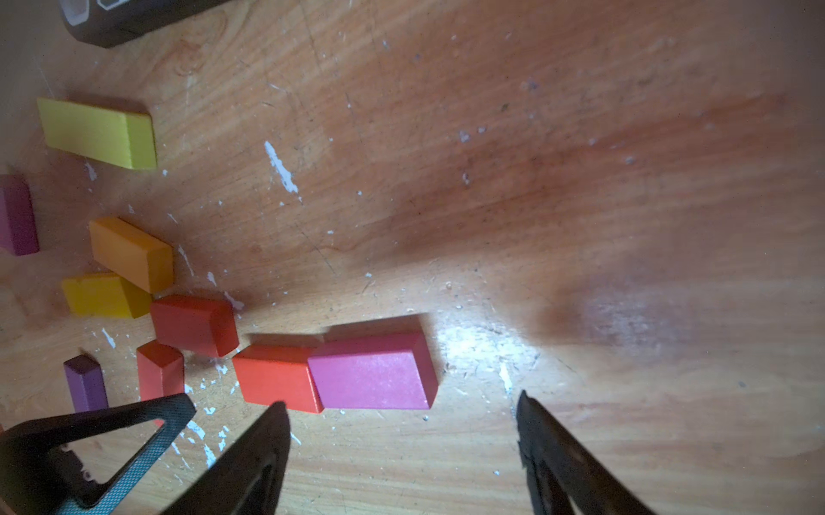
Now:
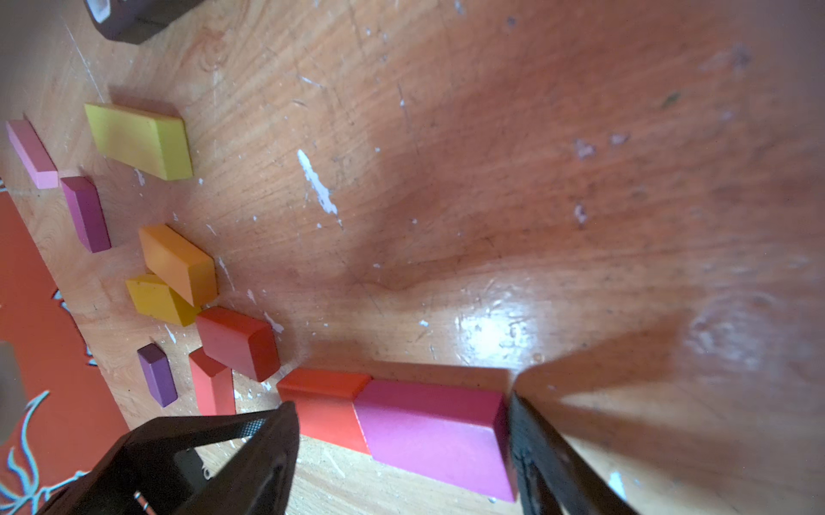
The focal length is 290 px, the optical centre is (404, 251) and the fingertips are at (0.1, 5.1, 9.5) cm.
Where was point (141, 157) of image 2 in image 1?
[102, 148]
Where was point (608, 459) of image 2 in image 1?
[498, 352]
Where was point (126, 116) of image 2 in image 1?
[88, 110]
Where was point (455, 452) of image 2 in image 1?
[391, 381]
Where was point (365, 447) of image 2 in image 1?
[317, 405]
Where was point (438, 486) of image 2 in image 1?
[383, 420]
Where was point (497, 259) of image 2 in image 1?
[418, 215]
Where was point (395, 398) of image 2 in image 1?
[343, 347]
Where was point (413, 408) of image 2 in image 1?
[356, 352]
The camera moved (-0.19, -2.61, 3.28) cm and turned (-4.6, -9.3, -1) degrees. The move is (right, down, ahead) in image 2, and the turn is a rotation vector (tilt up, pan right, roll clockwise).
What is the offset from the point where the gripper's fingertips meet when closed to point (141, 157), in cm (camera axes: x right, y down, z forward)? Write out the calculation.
Match in image 1: (102, 148)
Lens distortion: small
Corrected for the turn = (102, 148) rotated by (4.6, 9.3, 1) degrees = (181, 133)
Parallax in x = 181 - 141 = 40 px
Pixels from centre = 181 - 404 = -223 px
Depth = (focal length * move right - pixels from centre * move ahead) / parallax = (290 * (-0.19) - (-223) * 3.28) / 40 = (-55.1 - (-731.44)) / 40 = 676.34 / 40 = 16.9 cm
Right of the camera: about -15.4 cm
Down from the camera: about -5.1 cm
Offset = (right, down, depth) - fingertips = (-15.4, -5.1, 16.9) - (0.1, 5.1, 9.5) = (-15.5, -10.2, 7.4) cm
Would closing now pinch that exact spot? no
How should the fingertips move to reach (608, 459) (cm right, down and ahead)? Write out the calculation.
Match in image 1: (498, 352)
Lens distortion: small
Corrected for the turn = (498, 352) rotated by (4.6, 9.3, 1) degrees = (548, 335)
Parallax in y = 335 - 459 = -124 px
Pixels from centre = 335 - 251 = 84 px
Depth = (focal length * move down - pixels from centre * move ahead) / parallax = (290 * (-2.61) - 84 * 3.28) / (-124) = (-756.9 - 275.52) / (-124) = -1032.42 / (-124) = 8.3 cm
Right of the camera: about 5.9 cm
Down from the camera: about 5.6 cm
Offset = (right, down, depth) - fingertips = (5.9, 5.6, 8.3) - (0.1, 5.1, 9.5) = (5.8, 0.5, -1.2) cm
Would closing now pinch that exact spot? no
